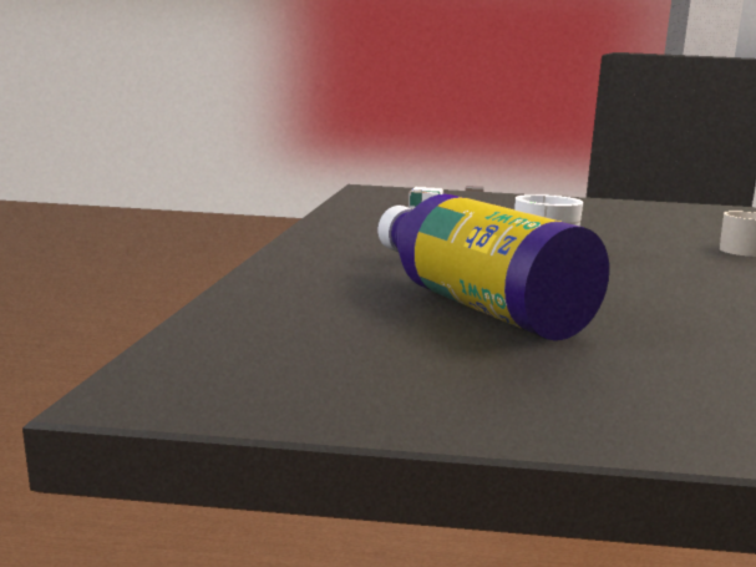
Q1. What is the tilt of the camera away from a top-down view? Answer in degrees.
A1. roughly 75 deg

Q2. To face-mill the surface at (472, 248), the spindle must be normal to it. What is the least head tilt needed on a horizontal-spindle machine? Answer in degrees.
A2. roughly 23 deg

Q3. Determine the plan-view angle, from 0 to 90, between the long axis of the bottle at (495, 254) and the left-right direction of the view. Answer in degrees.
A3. roughly 59 deg

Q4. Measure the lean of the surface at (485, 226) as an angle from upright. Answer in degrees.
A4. roughly 51 deg

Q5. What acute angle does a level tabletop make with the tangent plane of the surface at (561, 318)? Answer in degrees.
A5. roughly 90 deg

